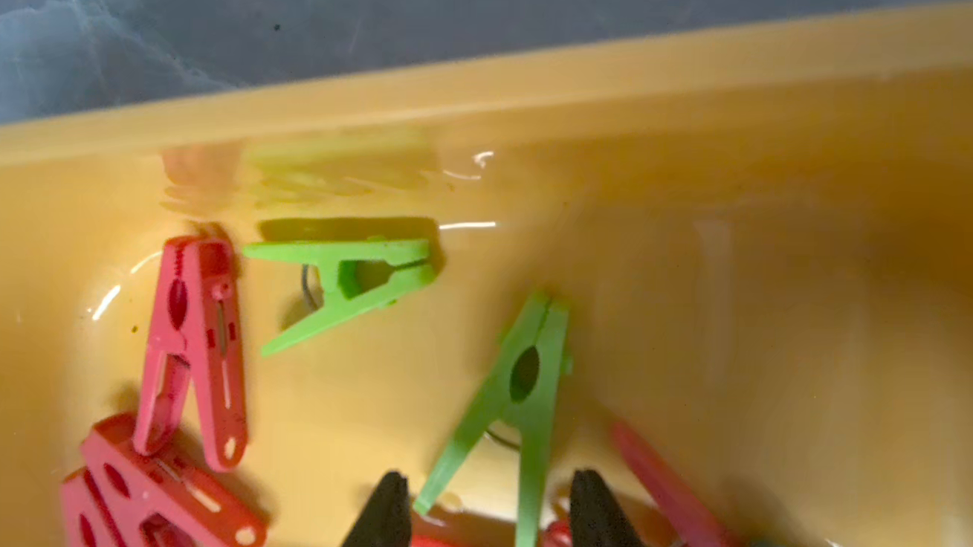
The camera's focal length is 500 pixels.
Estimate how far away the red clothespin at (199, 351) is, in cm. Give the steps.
True span: about 2.5 cm
Edge pixels: (147, 344), (242, 357)
Span in the image = sqrt((242 - 147)^2 + (357 - 344)^2) = 96 px
Depth = focal length * true span / span in the image = 500 * 2.5 / 96 = 13.0 cm
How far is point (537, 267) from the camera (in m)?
0.117
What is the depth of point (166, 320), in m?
0.131
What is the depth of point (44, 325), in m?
0.130
